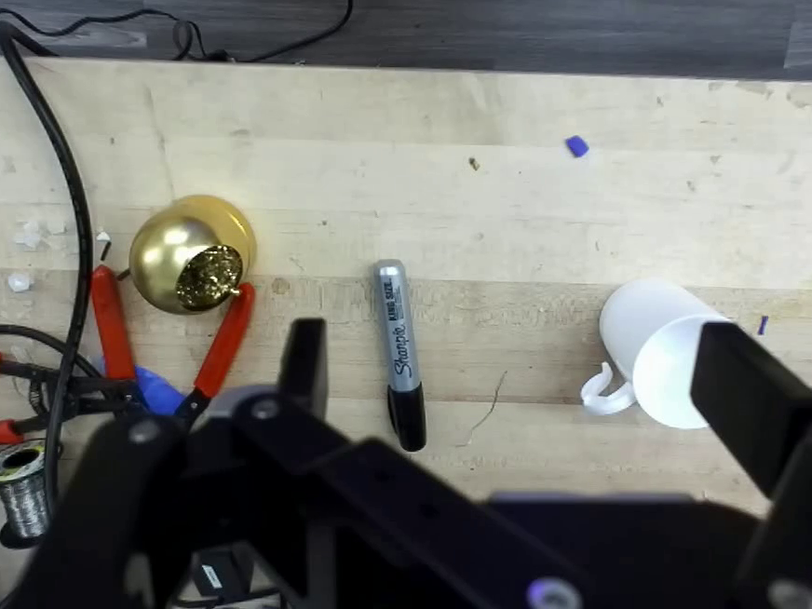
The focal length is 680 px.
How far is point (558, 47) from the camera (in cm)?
122.8
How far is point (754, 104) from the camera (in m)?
0.427
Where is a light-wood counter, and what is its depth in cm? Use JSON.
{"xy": [437, 190], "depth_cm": 44.4}
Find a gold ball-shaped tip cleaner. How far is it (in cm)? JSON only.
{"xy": [181, 250], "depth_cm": 39.1}
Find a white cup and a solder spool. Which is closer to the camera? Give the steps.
White cup: at (646, 320), depth ~ 40.3 cm
Solder spool: at (22, 488), depth ~ 45.5 cm
Depths: 40.3 < 45.5
Closer: white cup
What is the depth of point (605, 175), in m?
0.441
